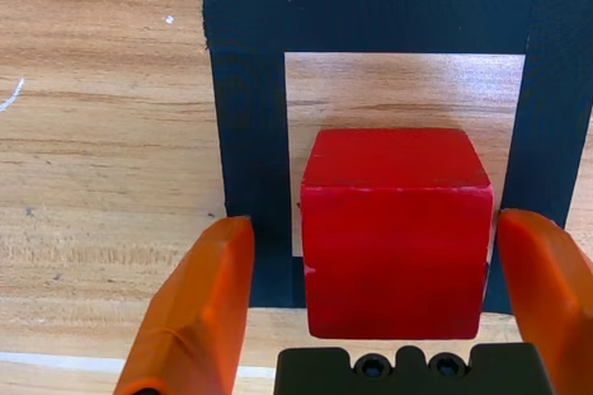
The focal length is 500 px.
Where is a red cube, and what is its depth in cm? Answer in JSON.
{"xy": [395, 200], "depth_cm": 10.2}
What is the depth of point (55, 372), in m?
0.185
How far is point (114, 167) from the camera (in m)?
0.148
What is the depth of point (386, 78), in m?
0.132
